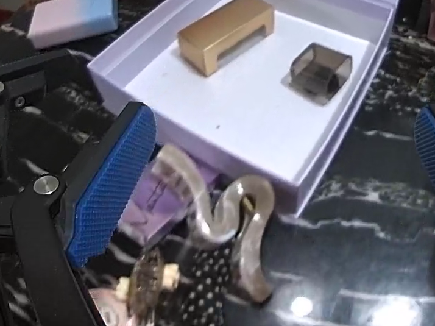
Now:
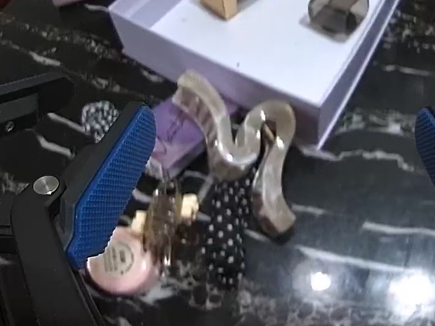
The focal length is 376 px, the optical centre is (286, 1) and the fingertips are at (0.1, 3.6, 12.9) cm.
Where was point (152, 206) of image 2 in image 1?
[135, 272]
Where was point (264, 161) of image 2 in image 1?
[243, 234]
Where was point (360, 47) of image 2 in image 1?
[342, 112]
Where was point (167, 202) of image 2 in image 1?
[149, 271]
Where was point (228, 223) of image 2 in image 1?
[209, 291]
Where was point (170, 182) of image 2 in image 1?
[151, 250]
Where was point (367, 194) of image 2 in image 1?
[343, 262]
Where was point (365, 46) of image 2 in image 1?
[346, 111]
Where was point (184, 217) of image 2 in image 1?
[166, 286]
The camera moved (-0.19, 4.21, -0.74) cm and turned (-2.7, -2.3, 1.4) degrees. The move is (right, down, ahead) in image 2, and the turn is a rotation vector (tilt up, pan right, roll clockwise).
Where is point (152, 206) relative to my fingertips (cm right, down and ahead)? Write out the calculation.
In image 1: (135, 272)
Lens distortion: too large to triangulate
Depth by eye ~ 20.2 cm
Right of the camera ~ -8.5 cm
Down from the camera ~ 13.0 cm
From the fingertips = (right, down, depth) - fingertips = (-8.5, 13.0, 20.2) - (0.1, 3.6, 12.9) = (-8.6, 9.4, 7.3) cm
Between the fingers? no
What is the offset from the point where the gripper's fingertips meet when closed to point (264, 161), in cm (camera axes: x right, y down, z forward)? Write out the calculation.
In image 1: (243, 234)
Lens distortion: too large to triangulate
Depth by eye ~ 23.5 cm
Right of the camera ~ -1.4 cm
Down from the camera ~ 10.7 cm
From the fingertips = (right, down, depth) - fingertips = (-1.4, 10.7, 23.5) - (0.1, 3.6, 12.9) = (-1.5, 7.1, 10.6) cm
Between the fingers? no
